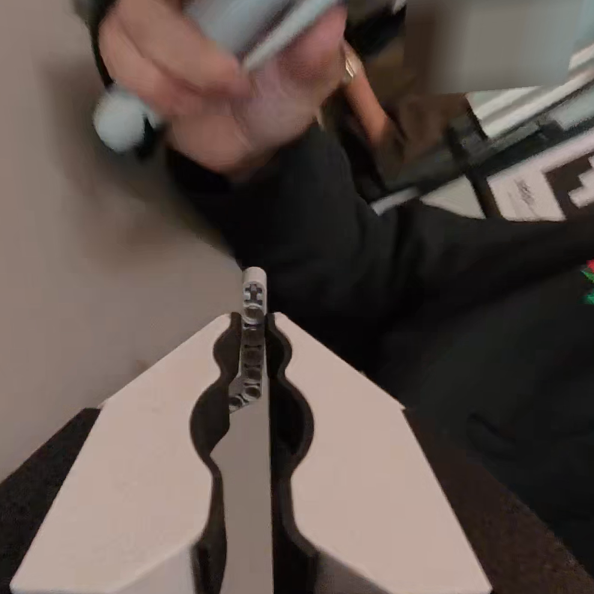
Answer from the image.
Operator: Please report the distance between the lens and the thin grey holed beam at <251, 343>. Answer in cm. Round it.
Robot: Maybe 13 cm.
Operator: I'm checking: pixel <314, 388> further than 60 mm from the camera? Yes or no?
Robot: Yes.
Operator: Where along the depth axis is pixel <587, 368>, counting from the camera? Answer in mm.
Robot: Depth: 314 mm.
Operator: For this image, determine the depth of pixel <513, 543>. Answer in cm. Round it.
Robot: Close to 7 cm.
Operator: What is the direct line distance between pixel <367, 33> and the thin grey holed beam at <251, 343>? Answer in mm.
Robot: That's roughly 130 mm.
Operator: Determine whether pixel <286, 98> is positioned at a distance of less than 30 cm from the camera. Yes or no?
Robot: Yes.
